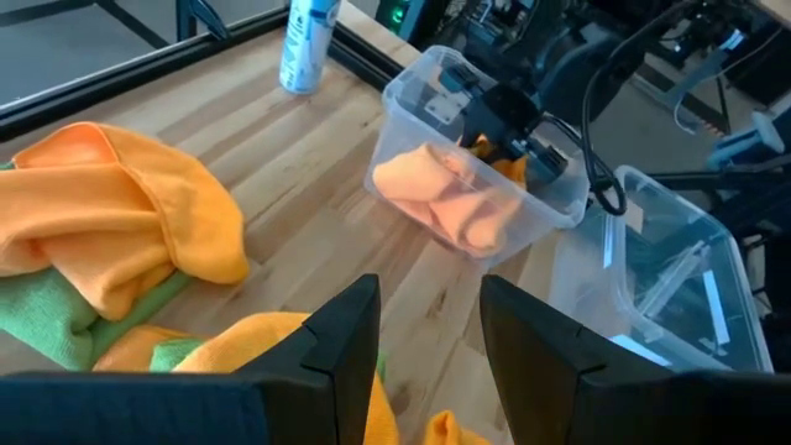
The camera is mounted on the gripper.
Q1. The green towel located at <51, 319> is the target. How far do I shift sideways and vertically to align? Don't use digits.
A1. left by twenty-seven centimetres / down by eleven centimetres

Q2. How far is the orange microfiber towel located at <119, 214> laterally from where the fingertips are? Don't use digits.
A2. left by twenty-five centimetres

Q3. Is the green towel located at <51, 319> beyond where the jaws end up after a 34 centimetres advance along their pointing direction? Write 1 for yes and 0 for no.
A3. 0

